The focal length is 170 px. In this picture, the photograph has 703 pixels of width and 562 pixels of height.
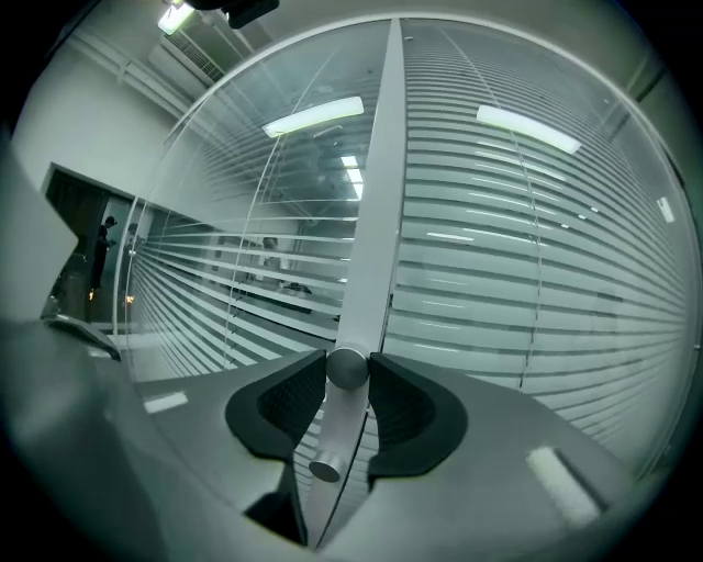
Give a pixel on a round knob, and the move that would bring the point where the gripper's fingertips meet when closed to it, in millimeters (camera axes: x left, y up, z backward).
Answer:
[347, 369], offset (-4, -15, -5)

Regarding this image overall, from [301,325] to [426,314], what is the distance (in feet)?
0.44

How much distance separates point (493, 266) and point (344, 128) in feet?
0.90

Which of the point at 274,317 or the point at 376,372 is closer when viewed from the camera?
the point at 376,372

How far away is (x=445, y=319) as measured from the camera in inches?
5.24

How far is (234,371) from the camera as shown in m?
0.07

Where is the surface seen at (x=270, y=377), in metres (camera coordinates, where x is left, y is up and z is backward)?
(0.040, -0.050, -0.070)

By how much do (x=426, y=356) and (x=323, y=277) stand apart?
0.13 metres

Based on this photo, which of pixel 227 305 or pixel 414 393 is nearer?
pixel 414 393

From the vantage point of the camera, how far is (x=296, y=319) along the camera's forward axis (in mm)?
185

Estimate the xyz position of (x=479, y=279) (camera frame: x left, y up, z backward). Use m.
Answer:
(-0.118, -0.003, -0.129)

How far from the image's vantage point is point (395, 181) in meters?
0.13

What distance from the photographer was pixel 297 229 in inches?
7.96

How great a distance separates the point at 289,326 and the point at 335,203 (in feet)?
0.52

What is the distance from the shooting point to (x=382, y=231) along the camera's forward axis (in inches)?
5.04

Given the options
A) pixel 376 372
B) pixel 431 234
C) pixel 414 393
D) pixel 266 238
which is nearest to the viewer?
pixel 414 393

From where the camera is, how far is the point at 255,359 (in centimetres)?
19.2

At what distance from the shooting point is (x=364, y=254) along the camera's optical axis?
0.13m

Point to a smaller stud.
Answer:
(324, 469)
